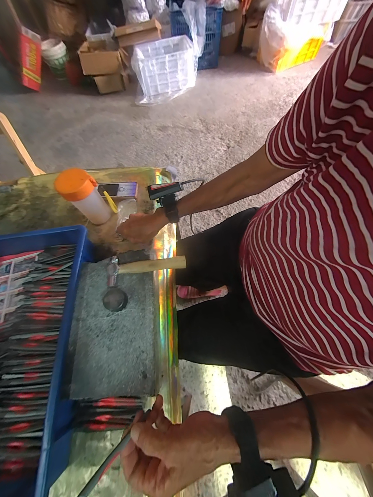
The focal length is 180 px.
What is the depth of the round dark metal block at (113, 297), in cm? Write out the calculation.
Edge pixels: (102, 299), (128, 299)
Actual size parallel to the image plane ≈ 4.7 cm
Size in pixels = 128 - 102 = 26 px
Distance = focal length × actual size / size in pixels = 180 × 4.7 / 26 = 32.5 cm
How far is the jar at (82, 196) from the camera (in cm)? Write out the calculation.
Edge pixels: (60, 173), (110, 217)
Actual size parallel to the image plane ≈ 15.9 cm
Size in pixels = √((110 - 60)² + (217 - 173)²) = 67 px
Distance = focal length × actual size / size in pixels = 180 × 15.9 / 67 = 42.7 cm
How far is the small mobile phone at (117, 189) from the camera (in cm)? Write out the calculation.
Edge pixels: (97, 190), (137, 190)
Actual size parallel to the image plane ≈ 11.3 cm
Size in pixels = 137 - 97 = 40 px
Distance = focal length × actual size / size in pixels = 180 × 11.3 / 40 = 50.9 cm
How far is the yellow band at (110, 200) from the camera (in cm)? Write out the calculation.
Edge pixels: (104, 190), (117, 213)
Actual size parallel to the image plane ≈ 6.6 cm
Size in pixels = √((117 - 104)² + (213 - 190)²) = 26 px
Distance = focal length × actual size / size in pixels = 180 × 6.6 / 26 = 45.7 cm
